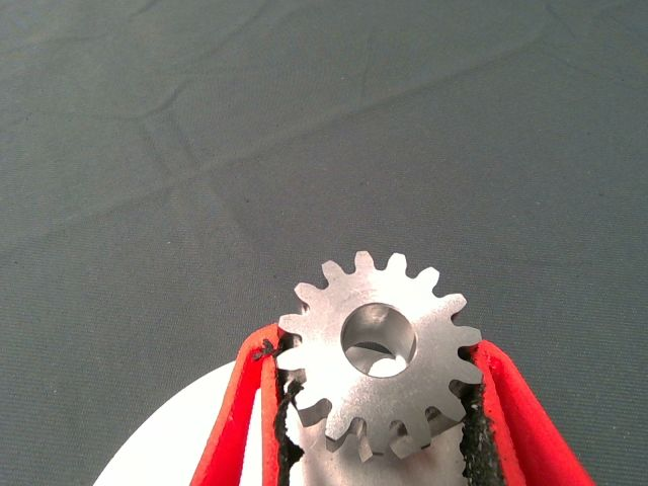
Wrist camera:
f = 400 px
Where along the depth axis is the round metal base plate at (166,446), counting from the camera?

4.6 inches.

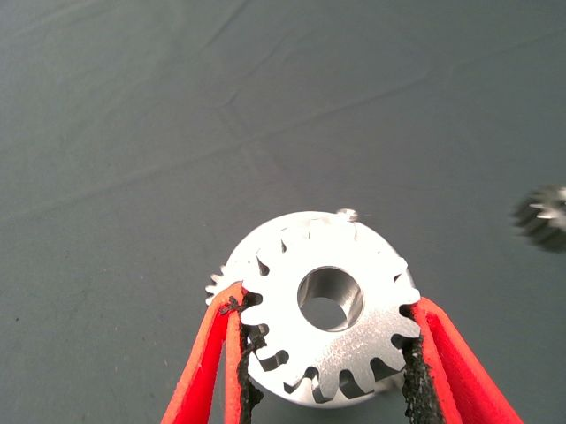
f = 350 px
Where along the depth axis is pixel (41,68), counting from the camera?

13.5 inches.

